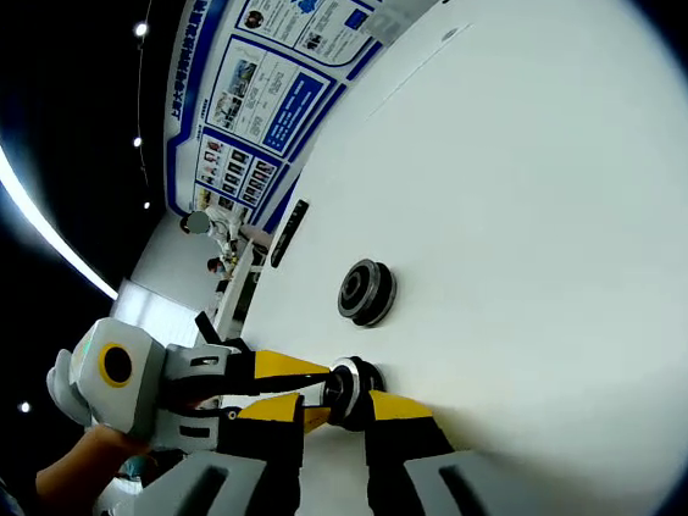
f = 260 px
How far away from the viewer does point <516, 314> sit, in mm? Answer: 85 mm
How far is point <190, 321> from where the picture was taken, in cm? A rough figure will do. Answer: 345 cm
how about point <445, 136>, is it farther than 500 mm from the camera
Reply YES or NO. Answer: NO
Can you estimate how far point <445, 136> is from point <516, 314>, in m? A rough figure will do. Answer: 0.16 m
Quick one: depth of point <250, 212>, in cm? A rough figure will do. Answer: 360 cm
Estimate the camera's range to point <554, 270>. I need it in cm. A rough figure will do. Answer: 8 cm
